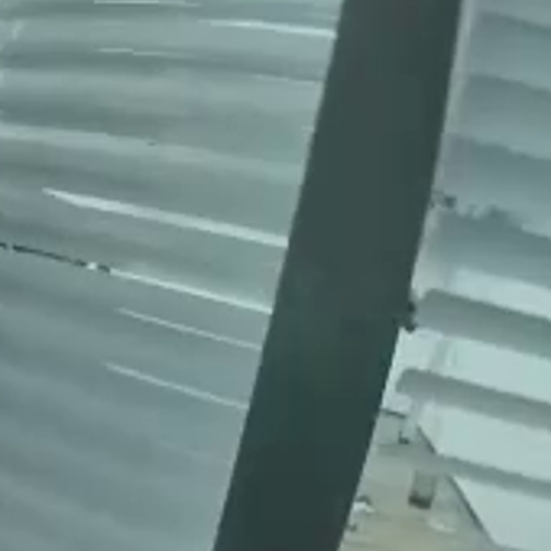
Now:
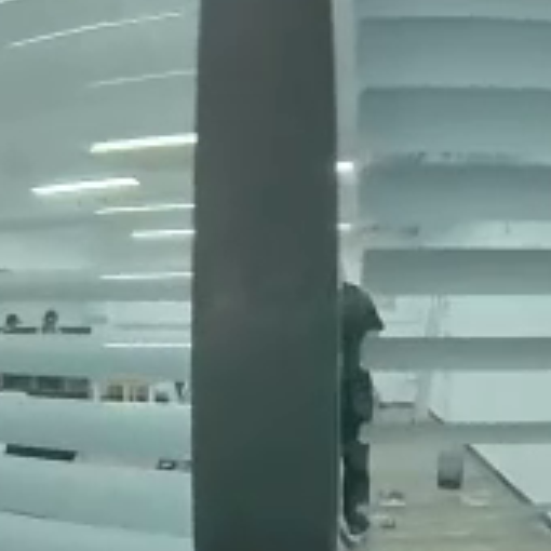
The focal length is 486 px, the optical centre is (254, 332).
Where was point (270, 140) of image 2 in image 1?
[394, 196]
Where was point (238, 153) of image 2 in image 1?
[364, 200]
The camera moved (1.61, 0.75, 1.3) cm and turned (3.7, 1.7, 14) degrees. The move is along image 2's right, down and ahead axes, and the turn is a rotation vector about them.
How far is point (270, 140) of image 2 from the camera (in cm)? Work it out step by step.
In image 1: (394, 196)
Lens distortion: too large to triangulate
Estimated depth ≈ 10.3 cm
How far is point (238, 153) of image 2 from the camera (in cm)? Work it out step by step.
In image 1: (364, 200)
Lens distortion: too large to triangulate
Estimated depth ≈ 10.3 cm
